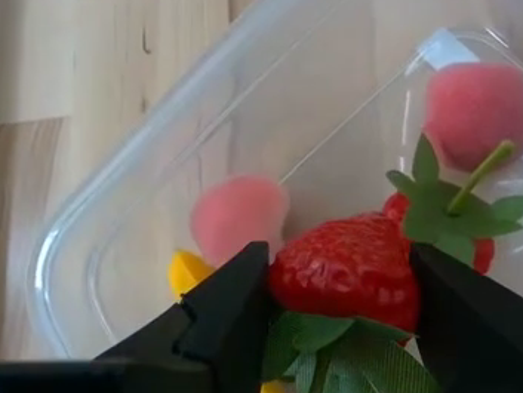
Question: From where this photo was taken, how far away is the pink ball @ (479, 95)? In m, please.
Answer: Estimated at 0.128 meters.

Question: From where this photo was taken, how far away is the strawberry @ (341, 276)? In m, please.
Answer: Estimated at 0.090 meters.

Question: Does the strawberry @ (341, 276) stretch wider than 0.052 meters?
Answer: no

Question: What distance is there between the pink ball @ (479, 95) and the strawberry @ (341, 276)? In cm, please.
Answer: About 6.9 centimeters, straight-line.

